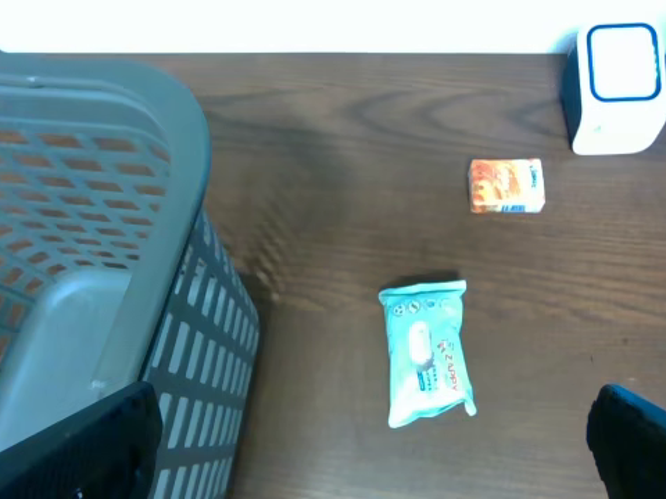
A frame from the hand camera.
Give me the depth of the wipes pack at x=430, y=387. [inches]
~15.4in
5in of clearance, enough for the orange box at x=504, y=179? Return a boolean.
true
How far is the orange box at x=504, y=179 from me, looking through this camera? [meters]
~0.476m
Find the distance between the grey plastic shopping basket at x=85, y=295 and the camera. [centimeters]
~46.0cm
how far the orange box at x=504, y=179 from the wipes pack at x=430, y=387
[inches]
~9.0in
